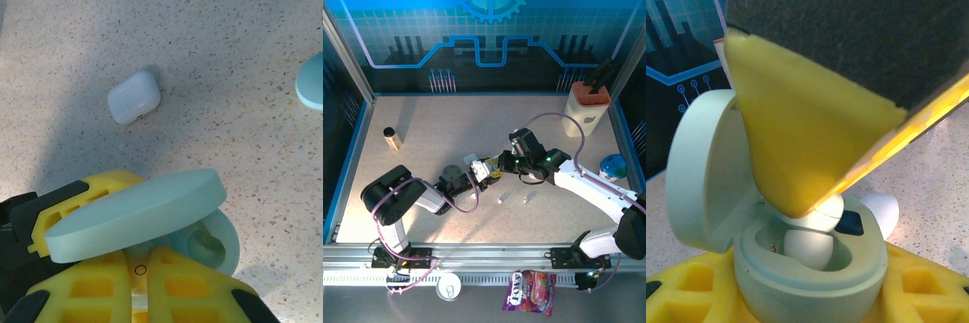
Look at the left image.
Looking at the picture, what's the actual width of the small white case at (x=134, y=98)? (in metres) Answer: 0.058 metres.
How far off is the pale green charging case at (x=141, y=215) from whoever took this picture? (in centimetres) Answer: 6.9 centimetres.
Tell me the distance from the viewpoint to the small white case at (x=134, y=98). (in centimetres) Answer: 27.5 centimetres.
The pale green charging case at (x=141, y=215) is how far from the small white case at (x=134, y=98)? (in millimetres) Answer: 222 millimetres.
